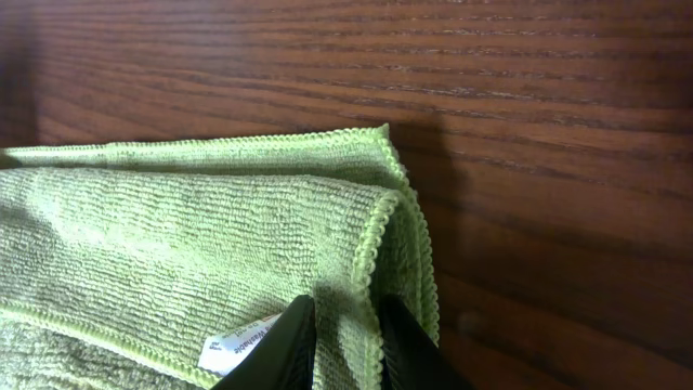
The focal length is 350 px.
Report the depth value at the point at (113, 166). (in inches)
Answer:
6 inches.
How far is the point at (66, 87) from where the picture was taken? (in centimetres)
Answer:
20 centimetres.
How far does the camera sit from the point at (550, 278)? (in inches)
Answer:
3 inches.
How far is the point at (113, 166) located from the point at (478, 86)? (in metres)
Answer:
0.16 metres.
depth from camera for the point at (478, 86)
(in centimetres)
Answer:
11 centimetres.
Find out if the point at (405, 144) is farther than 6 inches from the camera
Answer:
No.
